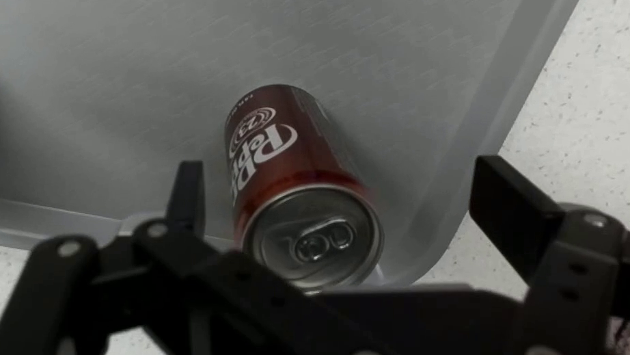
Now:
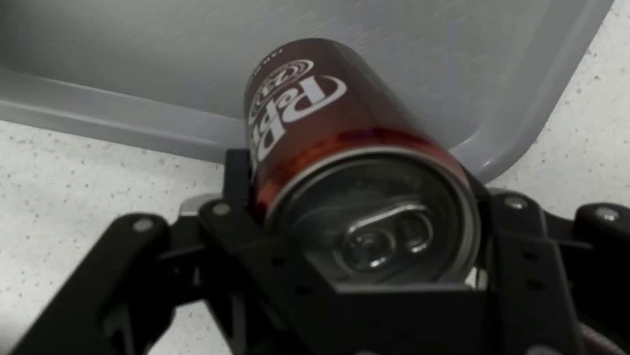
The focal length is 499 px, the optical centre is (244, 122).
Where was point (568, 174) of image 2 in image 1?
[475, 273]
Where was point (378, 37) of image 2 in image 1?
hidden
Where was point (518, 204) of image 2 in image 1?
on the gripper
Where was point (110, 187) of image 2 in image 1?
hidden
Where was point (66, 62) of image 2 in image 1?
[41, 189]
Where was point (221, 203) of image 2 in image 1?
on the gripper
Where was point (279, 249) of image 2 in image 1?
on the gripper
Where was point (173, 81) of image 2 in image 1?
[136, 204]
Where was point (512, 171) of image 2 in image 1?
[429, 271]
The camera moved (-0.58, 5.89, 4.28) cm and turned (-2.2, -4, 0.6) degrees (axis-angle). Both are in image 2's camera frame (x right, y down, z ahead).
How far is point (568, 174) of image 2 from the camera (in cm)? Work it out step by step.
Same point in image 1: (475, 273)
Lens distortion: small
Without the rotation = (475, 273) rotated by (2.2, 4, -0.6) degrees = (517, 255)
Shift in y = 255 − 174 = 81 px
Pixels from centre = 255 − 122 = 133 px
Depth = (focal length × move down − pixels from centre × move ahead) ÷ shift = (499 × 5.89 − 133 × 4.28) ÷ 81 = (2939.11 − 569.24) ÷ 81 = 2369.87 ÷ 81 = 29.3 cm
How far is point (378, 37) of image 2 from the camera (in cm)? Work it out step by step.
Same point in image 1: hidden, so can't triangulate
Depth by eye ≈ 24.9 cm
